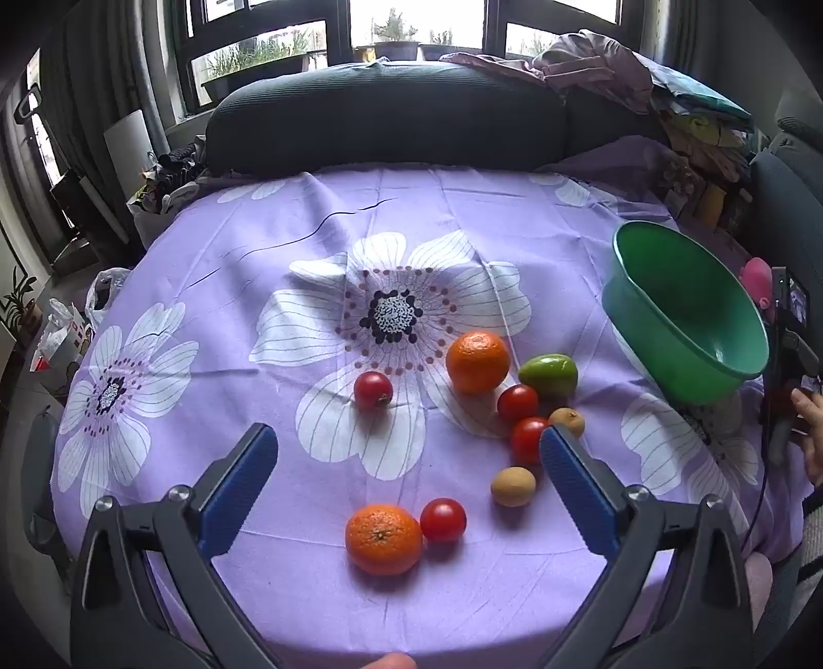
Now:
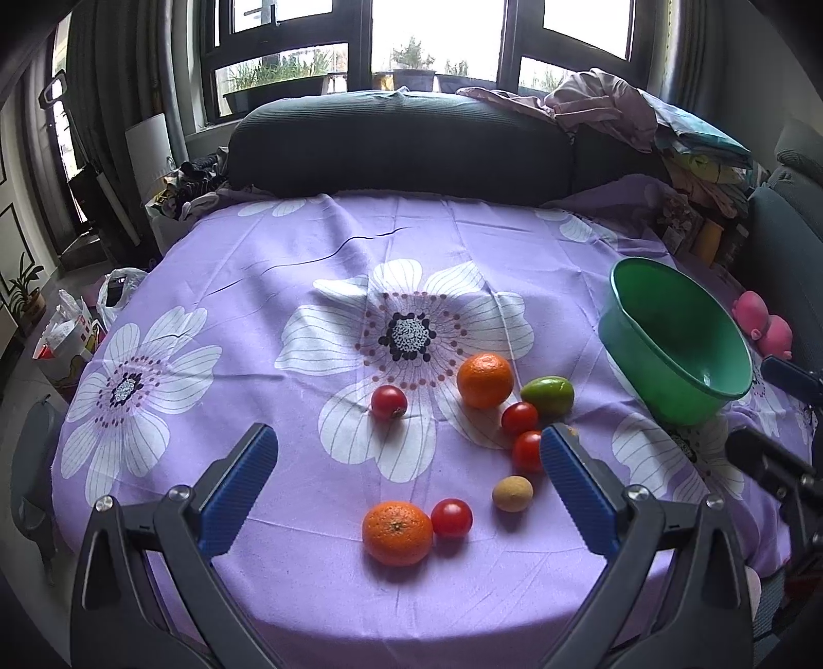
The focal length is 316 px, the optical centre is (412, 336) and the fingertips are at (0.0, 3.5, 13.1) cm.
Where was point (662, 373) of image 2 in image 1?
[673, 349]
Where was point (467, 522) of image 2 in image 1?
[461, 523]
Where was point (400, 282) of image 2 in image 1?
[382, 257]
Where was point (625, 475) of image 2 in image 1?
[633, 466]
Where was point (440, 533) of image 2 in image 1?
[431, 537]
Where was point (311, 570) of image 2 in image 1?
[294, 581]
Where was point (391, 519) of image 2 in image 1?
[373, 527]
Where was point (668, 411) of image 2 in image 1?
[680, 390]
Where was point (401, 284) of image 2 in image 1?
[383, 259]
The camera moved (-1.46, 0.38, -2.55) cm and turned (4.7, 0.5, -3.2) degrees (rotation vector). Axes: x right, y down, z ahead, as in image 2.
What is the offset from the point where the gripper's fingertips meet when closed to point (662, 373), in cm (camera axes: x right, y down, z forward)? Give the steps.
Same point in image 1: (673, 349)
Lens distortion: too large to triangulate
Estimated depth ≈ 19.3 cm
Right of the camera ≈ 19.9 cm
Down from the camera ≈ 3.0 cm
From the fingertips = (right, down, depth) − fingertips = (19.9, 3.0, 19.3) − (0.0, 3.5, 13.1) = (19.9, -0.5, 6.2) cm
Would closing now pinch that exact spot? no
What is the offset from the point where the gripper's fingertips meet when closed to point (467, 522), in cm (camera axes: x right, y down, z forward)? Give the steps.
Same point in image 1: (461, 523)
Lens distortion: large, but it mostly cancels out here
With the camera's turn undone = (461, 523) rotated by (-4.7, -0.5, 3.2) degrees = (449, 562)
Disparity in y = 562 − 522 = 40 px
Pixels from centre = 562 − 336 = 226 px
Depth = (focal length × move down − pixels from centre × move ahead) ÷ disparity = (316 × 0.38 − 226 × (-2.55)) ÷ 40 = (120.08 − (-576.3)) ÷ 40 = 696.38 ÷ 40 = 17.4 cm
Right of the camera ≈ 3.5 cm
Down from the camera ≈ 11.8 cm
From the fingertips = (right, down, depth) − fingertips = (3.5, 11.8, 17.4) − (0.0, 3.5, 13.1) = (3.5, 8.3, 4.3) cm
Would closing now pinch that exact spot? no
